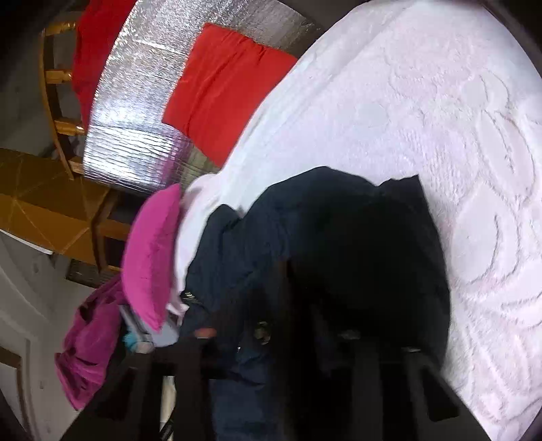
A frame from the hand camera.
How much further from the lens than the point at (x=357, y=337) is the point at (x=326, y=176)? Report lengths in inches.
2.4 in
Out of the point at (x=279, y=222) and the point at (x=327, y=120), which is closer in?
the point at (x=279, y=222)
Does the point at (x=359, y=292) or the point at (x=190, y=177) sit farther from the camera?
the point at (x=190, y=177)
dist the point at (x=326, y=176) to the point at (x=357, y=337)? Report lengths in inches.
3.9 in
